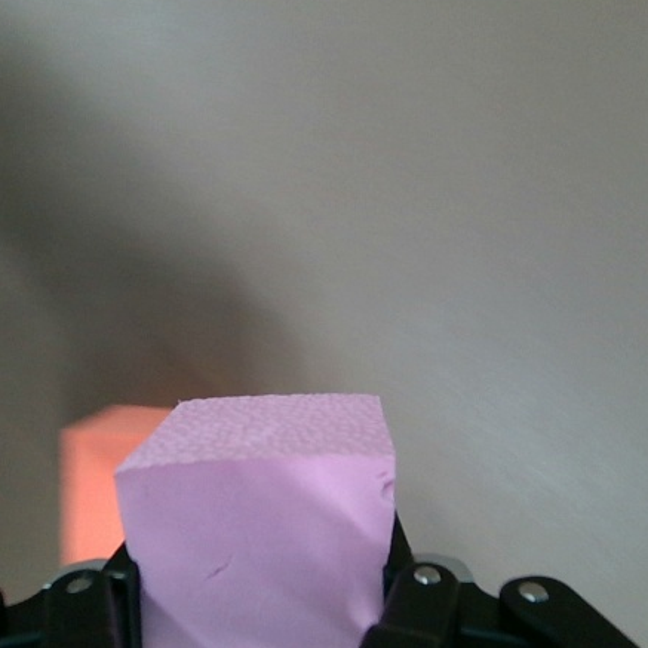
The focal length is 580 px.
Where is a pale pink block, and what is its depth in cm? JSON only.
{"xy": [255, 498], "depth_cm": 11.9}
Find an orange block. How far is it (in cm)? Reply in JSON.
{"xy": [94, 444], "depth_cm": 23.1}
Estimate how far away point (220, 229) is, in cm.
28.7
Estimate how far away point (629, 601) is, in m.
0.284
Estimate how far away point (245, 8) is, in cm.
28.6
